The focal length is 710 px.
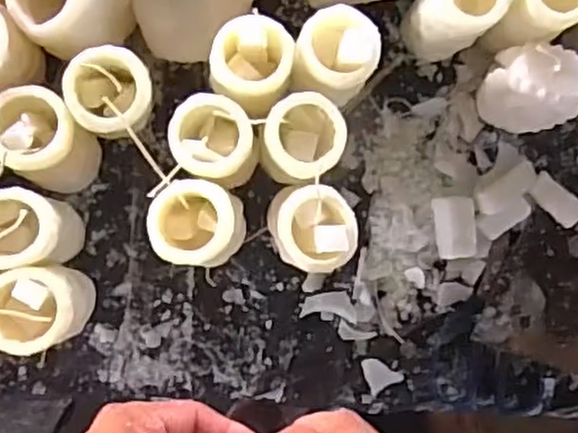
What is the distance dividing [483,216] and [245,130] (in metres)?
0.204

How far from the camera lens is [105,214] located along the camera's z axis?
536 mm

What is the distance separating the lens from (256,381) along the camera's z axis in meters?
0.538

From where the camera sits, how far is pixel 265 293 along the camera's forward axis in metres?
0.540

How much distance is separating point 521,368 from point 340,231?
0.216m

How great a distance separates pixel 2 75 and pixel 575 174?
42.3cm

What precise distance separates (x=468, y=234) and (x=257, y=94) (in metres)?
0.194

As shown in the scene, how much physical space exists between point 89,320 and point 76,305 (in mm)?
82

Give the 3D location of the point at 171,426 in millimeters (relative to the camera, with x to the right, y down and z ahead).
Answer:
(-61, 110, 387)

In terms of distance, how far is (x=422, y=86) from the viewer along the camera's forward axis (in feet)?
1.818

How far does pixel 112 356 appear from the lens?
1.740ft

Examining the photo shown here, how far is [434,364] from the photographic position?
540mm

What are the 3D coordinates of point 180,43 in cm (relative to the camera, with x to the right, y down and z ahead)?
(-7.5, -12.1, 49.0)

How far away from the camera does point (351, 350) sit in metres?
0.543

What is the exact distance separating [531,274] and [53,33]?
0.380 m

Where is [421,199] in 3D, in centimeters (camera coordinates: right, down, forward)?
(10.1, -1.4, 54.1)

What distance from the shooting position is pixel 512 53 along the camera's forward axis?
19.08 inches

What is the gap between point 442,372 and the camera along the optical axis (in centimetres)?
54.7
